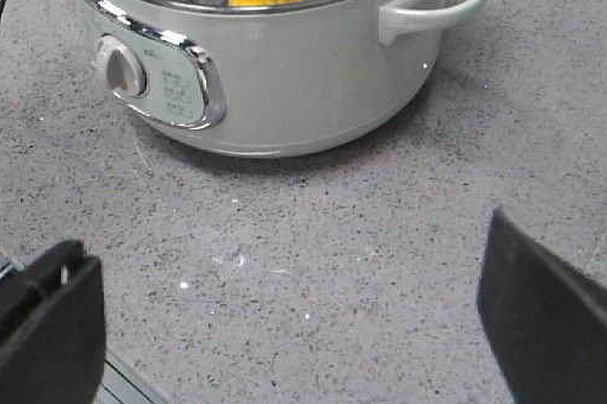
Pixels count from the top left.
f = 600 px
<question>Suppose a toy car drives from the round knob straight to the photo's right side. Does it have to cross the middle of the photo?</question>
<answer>Yes</answer>
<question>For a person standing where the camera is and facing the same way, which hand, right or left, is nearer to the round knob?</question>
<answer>Left</answer>
